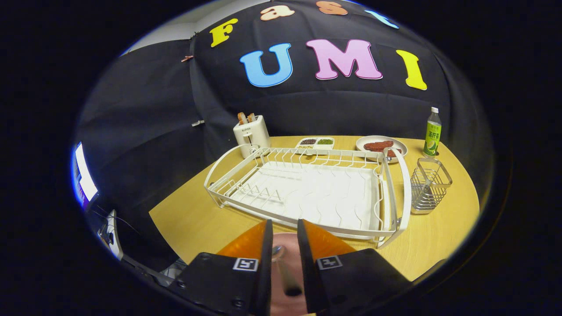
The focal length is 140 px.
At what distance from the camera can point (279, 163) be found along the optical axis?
0.51 meters

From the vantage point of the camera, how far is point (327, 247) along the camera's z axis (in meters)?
0.08

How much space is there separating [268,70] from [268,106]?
0.793 feet

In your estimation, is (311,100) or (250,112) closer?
(311,100)

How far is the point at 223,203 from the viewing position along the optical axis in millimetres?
362

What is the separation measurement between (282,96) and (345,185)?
0.61 meters

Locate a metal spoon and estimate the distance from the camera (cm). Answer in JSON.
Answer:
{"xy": [283, 267], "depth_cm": 17.4}

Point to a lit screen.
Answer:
(84, 175)

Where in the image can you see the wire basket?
(429, 184)

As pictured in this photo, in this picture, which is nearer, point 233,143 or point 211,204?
point 211,204

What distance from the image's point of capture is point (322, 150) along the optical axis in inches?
15.23

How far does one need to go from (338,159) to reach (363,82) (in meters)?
0.48

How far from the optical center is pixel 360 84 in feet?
1.70

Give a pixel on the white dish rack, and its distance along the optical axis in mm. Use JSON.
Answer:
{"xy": [308, 193], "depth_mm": 346}

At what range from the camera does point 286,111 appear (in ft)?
2.41

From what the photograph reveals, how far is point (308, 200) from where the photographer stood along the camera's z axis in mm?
320

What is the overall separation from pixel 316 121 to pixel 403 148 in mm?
459

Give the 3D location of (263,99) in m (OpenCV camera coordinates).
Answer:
(-0.122, -0.414, 0.731)

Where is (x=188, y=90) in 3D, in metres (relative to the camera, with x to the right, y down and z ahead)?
(-0.668, -0.581, 0.694)

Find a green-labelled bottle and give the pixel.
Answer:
[432,132]

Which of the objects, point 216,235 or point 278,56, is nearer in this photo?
point 216,235

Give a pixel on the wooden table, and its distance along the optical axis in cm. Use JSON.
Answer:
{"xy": [189, 219], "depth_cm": 32.2}

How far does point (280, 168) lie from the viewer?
1.572 ft
